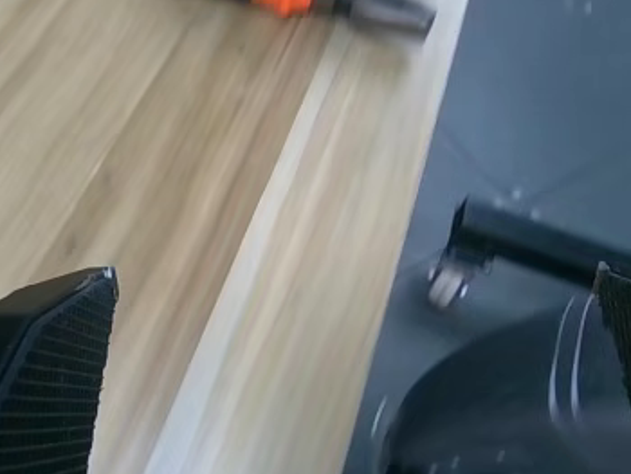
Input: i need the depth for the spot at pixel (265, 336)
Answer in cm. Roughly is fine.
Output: Roughly 23cm from the viewpoint.
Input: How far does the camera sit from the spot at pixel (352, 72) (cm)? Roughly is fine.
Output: That's 29cm.
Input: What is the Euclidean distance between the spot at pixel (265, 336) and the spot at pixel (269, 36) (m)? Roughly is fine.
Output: ~0.13m
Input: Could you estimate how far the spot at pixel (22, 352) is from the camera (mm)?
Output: It's roughly 71mm from the lens.
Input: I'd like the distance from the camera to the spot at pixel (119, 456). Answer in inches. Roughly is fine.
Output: I'd estimate 8in.
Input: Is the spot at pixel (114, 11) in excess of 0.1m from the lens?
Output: Yep
